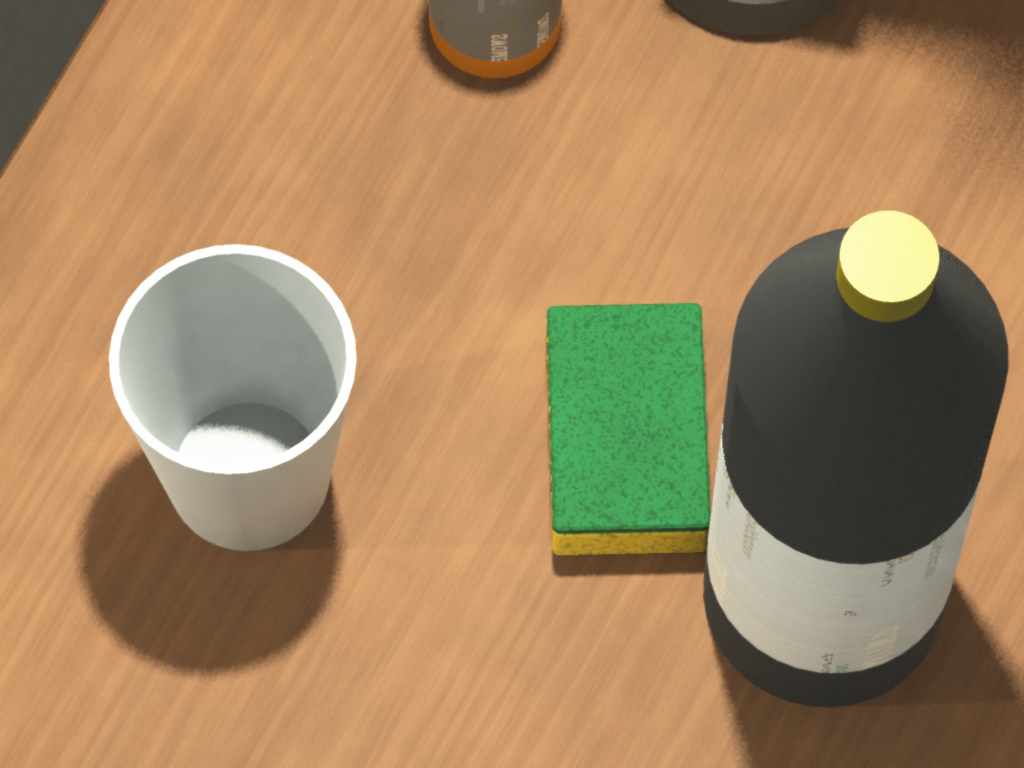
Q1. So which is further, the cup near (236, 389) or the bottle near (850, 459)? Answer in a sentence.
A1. As for the cup near (236, 389) and the bottle near (850, 459), the farther away is the cup.

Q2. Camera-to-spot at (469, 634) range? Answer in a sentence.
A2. In camera coordinates, the spot at (469, 634) has a depth of 5.7 ft.

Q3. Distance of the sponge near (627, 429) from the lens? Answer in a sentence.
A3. In camera coordinates, the sponge near (627, 429) has a depth of 5.6 ft.

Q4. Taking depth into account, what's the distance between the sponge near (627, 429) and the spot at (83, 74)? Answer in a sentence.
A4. The sponge near (627, 429) and the spot at (83, 74) are 0.8 ft apart.

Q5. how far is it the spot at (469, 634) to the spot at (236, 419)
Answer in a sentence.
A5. The estimated distance from the spot at (236, 419) to the spot at (469, 634) is 0.4 ft.

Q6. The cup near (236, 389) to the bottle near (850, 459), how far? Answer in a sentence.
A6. The 3D distance between the cup near (236, 389) and the bottle near (850, 459) comes to 1.1 ft.

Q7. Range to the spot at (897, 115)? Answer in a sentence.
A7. The distance between the lens and the spot at (897, 115) is 5.9 ft.

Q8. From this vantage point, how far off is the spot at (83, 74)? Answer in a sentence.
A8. The depth of the spot at (83, 74) is 5.9 ft.

